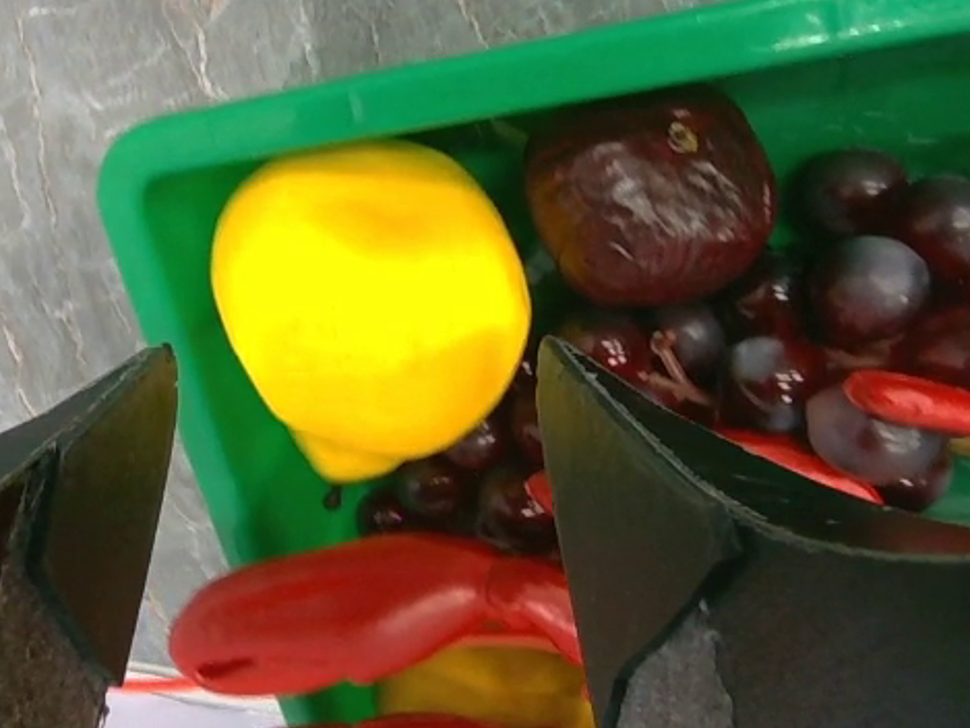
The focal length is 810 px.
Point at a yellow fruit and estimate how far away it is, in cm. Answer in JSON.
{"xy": [362, 292], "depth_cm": 16.0}
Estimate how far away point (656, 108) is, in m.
0.16
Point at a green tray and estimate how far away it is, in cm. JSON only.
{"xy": [520, 71], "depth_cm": 14.3}
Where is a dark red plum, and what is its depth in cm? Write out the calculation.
Location: (650, 195)
Opposite edges: (537, 230), (769, 169)
Apparent size = √((769 - 537)² + (230 - 169)²) = 240 px
Physical size ≈ 4.7 cm
Distance from the camera = focal length × physical size / apparent size = 810 × 4.7 / 240 = 15.9 cm
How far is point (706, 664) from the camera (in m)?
0.08
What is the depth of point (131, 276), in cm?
18.0
